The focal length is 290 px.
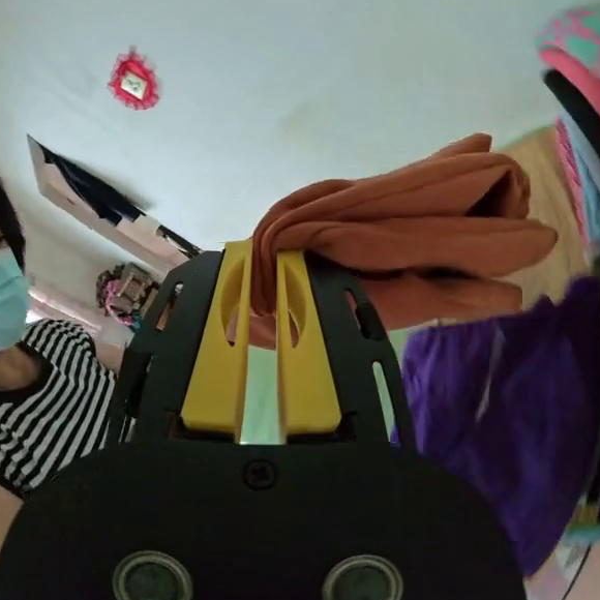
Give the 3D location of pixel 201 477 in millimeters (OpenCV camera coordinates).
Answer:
(-17, 34, 48)

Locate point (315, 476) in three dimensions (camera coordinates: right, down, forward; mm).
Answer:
(4, 34, 51)

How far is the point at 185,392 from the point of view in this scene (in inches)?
2.61

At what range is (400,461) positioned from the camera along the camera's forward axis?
2.15 inches

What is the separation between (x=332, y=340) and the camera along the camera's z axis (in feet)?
0.269

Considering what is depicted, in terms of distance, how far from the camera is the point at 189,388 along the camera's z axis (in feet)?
0.220

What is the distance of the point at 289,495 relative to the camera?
48 millimetres

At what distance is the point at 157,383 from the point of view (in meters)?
0.066

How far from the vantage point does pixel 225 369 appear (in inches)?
2.84

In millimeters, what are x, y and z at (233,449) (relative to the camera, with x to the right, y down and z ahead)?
(-12, 30, 53)

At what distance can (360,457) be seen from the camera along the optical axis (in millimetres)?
55

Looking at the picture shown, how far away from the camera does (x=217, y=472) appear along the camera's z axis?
49mm
